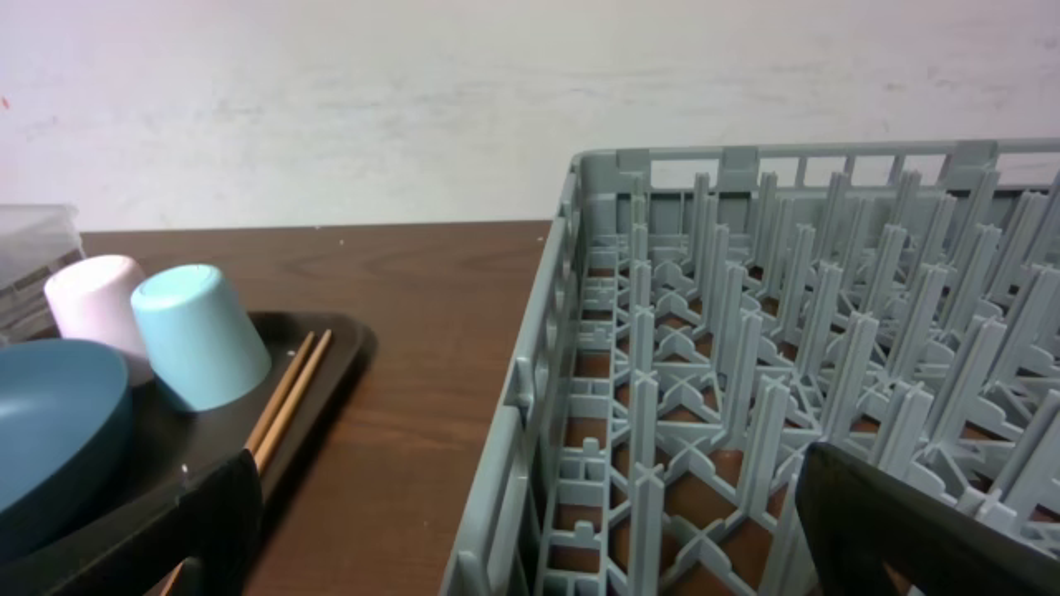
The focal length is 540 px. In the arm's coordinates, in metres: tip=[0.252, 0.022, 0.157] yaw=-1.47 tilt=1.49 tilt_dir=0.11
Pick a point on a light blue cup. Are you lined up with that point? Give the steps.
Light blue cup: pixel (207, 355)
Where the gripper would land if lowered vertically: below the image
Error right in the image ≈ -0.228 m
Error up in the image ≈ 0.225 m
Image right, in the arm's axes = (cos(yaw), sin(yaw)) = (cos(-1.47), sin(-1.47)) = (0.101, -0.995)
Image up, in the arm's axes = (-sin(yaw), cos(yaw)) = (0.995, 0.101)
Move = error right * image right + error up * image up = -0.228 * (0.101, -0.995) + 0.225 * (0.995, 0.101) = (0.201, 0.250) m
New position = tip + move = (0.252, 0.022) + (0.201, 0.250) = (0.453, 0.272) m
Distance to move = sqrt(0.201^2 + 0.250^2) = 0.321 m
Lined up (within 0.02 m)? 0.321 >= 0.02, so no
